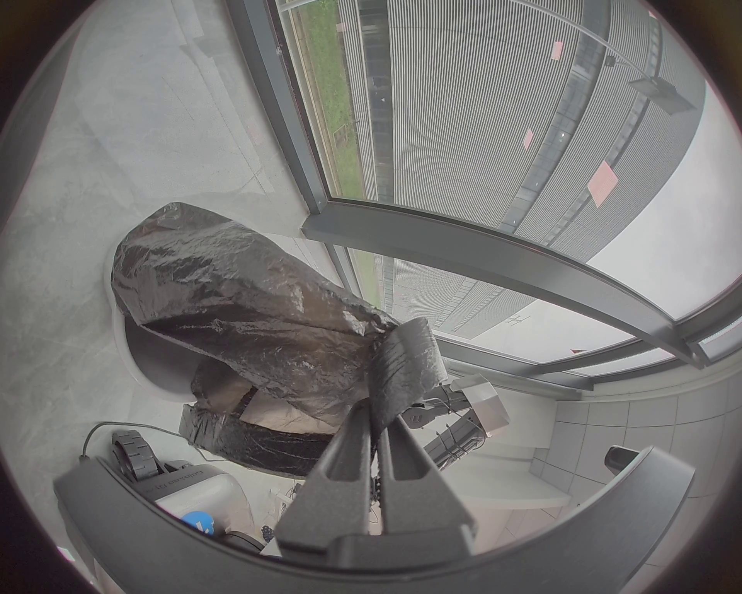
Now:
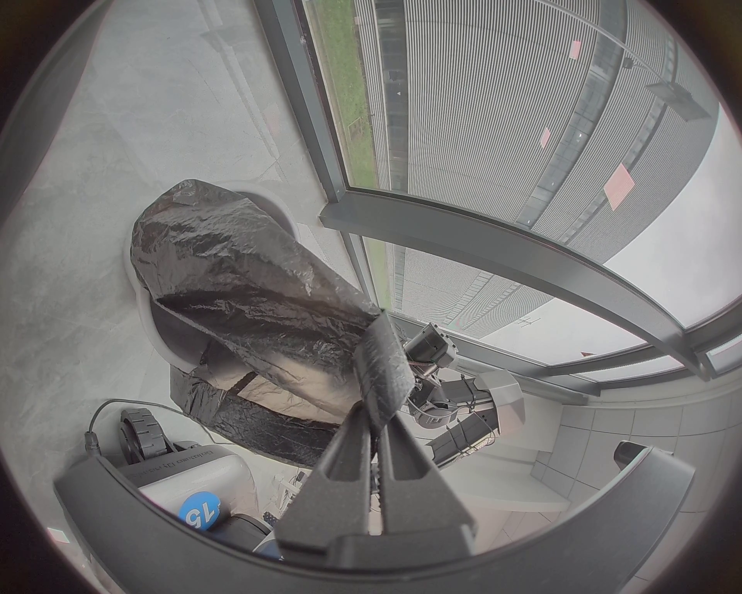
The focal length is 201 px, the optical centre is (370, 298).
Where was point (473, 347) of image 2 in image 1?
[463, 349]
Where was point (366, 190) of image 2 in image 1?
[348, 200]
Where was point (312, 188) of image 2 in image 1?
[293, 200]
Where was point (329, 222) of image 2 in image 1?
[312, 234]
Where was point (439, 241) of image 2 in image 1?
[423, 249]
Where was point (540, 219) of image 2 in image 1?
[524, 220]
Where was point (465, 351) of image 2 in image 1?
[456, 354]
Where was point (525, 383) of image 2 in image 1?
[516, 382]
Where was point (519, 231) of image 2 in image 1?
[502, 236]
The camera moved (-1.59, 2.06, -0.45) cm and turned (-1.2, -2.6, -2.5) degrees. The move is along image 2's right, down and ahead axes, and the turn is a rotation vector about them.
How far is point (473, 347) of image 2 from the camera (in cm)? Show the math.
Match in image 1: (463, 349)
Lens distortion: too large to triangulate
Depth by eye ≈ 189.8 cm
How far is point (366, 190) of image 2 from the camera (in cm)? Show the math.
Match in image 1: (348, 200)
Lens distortion: too large to triangulate
Depth by eye ≈ 69.0 cm
